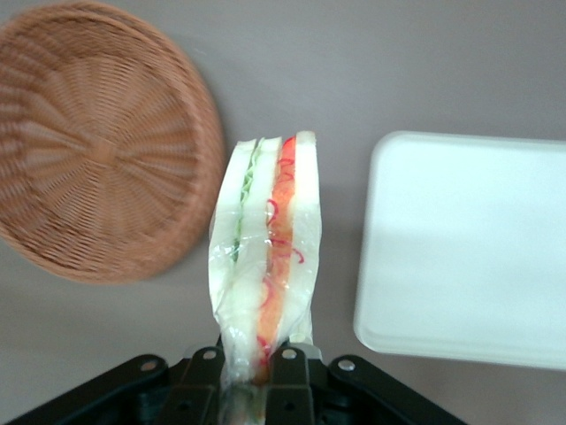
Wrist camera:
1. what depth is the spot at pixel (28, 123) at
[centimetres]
40.1 cm
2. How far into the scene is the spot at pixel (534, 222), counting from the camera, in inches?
15.4 in
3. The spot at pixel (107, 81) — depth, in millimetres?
384 mm
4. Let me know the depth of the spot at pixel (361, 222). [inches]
16.0 in
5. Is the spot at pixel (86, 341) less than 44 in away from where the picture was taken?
yep
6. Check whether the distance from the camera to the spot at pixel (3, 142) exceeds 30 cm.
yep
